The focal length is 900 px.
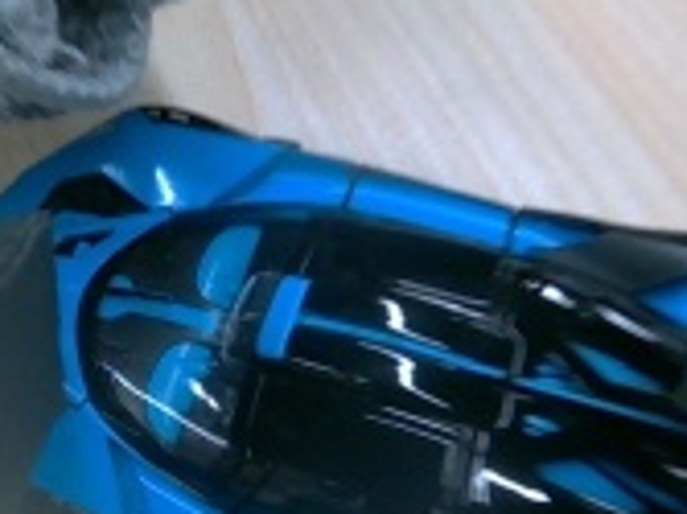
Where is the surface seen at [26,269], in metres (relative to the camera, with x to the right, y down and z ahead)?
(-0.031, 0.001, 0.085)

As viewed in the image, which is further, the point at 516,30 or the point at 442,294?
the point at 516,30

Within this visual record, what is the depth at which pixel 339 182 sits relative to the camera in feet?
0.449

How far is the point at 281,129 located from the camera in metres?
0.170

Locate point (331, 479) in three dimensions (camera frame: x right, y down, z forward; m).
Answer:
(-0.002, 0.027, 0.110)

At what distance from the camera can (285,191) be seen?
136mm

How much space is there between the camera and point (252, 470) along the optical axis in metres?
0.113

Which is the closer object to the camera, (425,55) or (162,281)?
(162,281)

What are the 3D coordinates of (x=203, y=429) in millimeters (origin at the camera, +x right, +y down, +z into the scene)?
(-18, 22, 117)

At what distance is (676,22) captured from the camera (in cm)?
17.5

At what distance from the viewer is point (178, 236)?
0.437ft

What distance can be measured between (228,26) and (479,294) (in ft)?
0.309

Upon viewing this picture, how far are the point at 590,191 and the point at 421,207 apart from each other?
4.2 centimetres

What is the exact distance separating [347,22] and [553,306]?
3.48 inches

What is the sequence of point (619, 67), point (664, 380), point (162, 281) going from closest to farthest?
point (664, 380), point (162, 281), point (619, 67)

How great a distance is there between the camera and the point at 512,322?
0.372ft

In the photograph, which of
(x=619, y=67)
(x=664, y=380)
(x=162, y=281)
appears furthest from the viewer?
(x=619, y=67)

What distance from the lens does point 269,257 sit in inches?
4.95

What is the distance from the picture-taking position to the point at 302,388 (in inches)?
4.37

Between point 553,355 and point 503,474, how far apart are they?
16 millimetres

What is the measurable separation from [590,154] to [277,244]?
6.7 centimetres

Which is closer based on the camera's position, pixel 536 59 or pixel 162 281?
pixel 162 281

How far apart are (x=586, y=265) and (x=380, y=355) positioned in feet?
0.093
